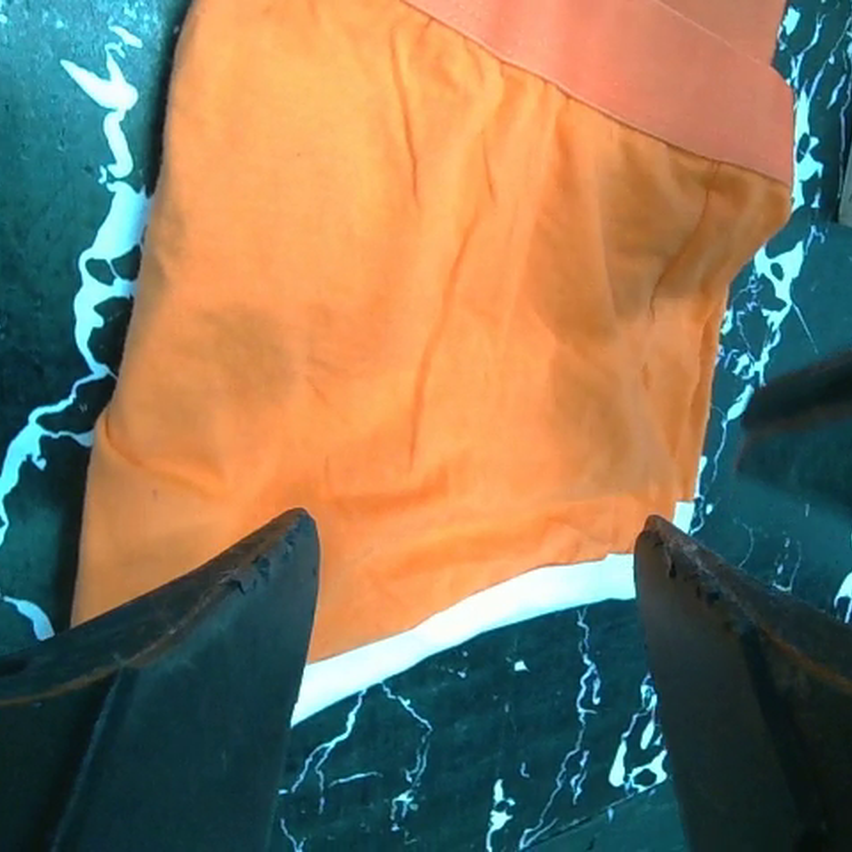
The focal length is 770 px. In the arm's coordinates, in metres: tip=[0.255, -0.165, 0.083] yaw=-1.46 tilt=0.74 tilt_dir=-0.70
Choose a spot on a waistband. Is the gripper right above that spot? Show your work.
Waistband: at (627, 54)
Going straight down, the gripper lands at: (353, 432)
Offset right in the image: about 0.080 m
Offset up in the image: about 0.089 m
Image right, in the arm's axes = (cos(yaw), sin(yaw)) = (cos(-1.46), sin(-1.46)) = (0.111, -0.994)
Image up, in the arm's axes = (-sin(yaw), cos(yaw)) = (0.994, 0.111)
Move = offset right * image right + offset up * image up = 0.080 * (0.111, -0.994) + 0.089 * (0.994, 0.111) = (0.097, -0.070) m
Goal = tip + move = (0.255, -0.165) + (0.097, -0.070) = (0.352, -0.235) m
Length of the move = sqrt(0.097^2 + (-0.070)^2) = 0.120 m
Lined up (within 0.02 m)? 0.120 >= 0.02, so no
